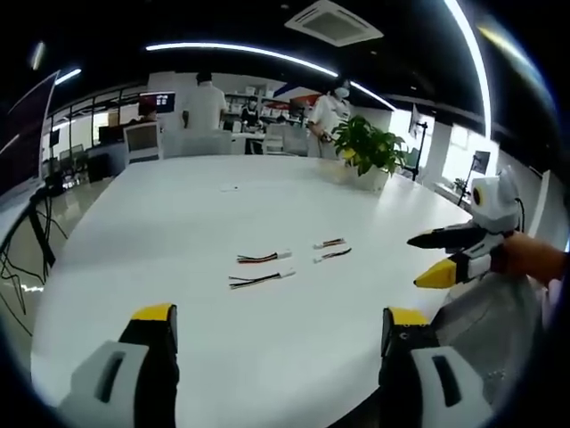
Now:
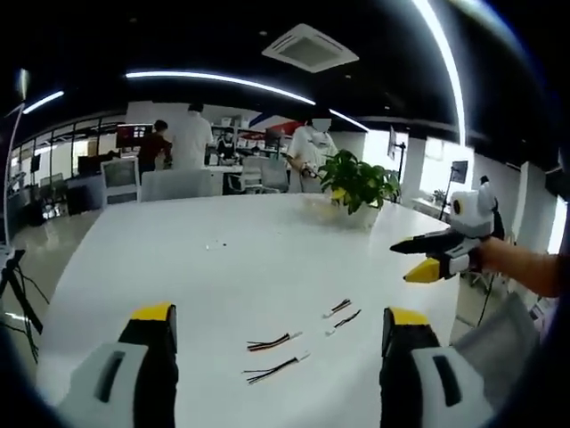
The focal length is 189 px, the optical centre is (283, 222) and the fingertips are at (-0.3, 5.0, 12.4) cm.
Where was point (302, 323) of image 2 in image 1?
[292, 247]
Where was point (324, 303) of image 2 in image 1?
[317, 237]
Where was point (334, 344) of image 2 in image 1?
[320, 271]
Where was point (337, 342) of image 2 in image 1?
[324, 270]
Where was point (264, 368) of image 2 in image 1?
[247, 278]
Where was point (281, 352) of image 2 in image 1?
[267, 267]
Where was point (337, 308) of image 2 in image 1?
[328, 242]
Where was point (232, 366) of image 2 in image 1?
[219, 272]
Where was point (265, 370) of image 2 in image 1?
[249, 279]
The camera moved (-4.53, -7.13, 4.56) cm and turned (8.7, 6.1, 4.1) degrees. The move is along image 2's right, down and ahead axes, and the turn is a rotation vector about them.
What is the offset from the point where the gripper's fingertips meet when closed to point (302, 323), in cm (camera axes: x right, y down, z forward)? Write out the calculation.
In image 1: (292, 247)
Lens distortion: too large to triangulate
Depth by eye ≈ 28.7 cm
Right of the camera ≈ 3.1 cm
Down from the camera ≈ 17.3 cm
From the fingertips = (right, down, depth) - fingertips = (3.1, 17.3, 28.7) - (-0.3, 5.0, 12.4) = (3.4, 12.3, 16.3) cm
Between the fingers? no
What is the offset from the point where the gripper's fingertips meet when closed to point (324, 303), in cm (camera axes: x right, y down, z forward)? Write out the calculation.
In image 1: (317, 237)
Lens distortion: too large to triangulate
Depth by eye ≈ 34.0 cm
Right of the camera ≈ 8.0 cm
Down from the camera ≈ 16.0 cm
From the fingertips = (right, down, depth) - fingertips = (8.0, 16.0, 34.0) - (-0.3, 5.0, 12.4) = (8.3, 11.0, 21.6) cm
Between the fingers? no
